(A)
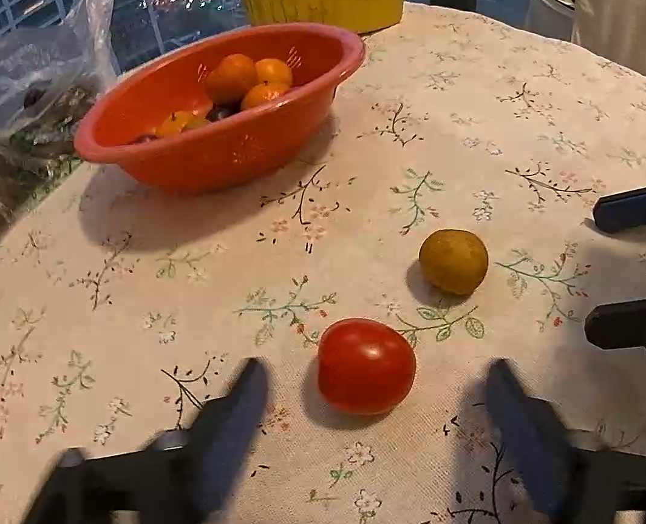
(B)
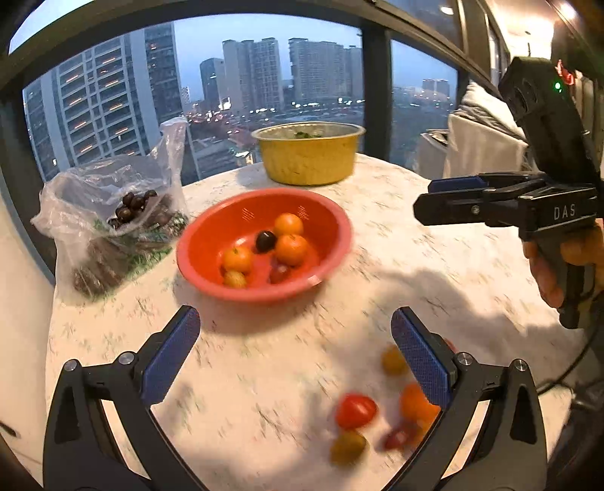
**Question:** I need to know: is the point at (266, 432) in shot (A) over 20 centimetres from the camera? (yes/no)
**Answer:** No

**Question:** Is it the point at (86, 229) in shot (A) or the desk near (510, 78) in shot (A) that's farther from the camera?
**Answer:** The desk near (510, 78) in shot (A)

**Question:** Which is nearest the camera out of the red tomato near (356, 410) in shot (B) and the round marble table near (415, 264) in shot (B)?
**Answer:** The red tomato

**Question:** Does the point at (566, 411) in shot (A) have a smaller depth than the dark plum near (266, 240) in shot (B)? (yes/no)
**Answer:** Yes

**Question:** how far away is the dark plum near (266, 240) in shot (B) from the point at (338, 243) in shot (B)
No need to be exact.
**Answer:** ~10 centimetres

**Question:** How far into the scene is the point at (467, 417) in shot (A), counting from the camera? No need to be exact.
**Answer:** ~11 centimetres

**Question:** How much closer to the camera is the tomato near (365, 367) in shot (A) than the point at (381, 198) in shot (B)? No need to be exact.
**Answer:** 29 centimetres

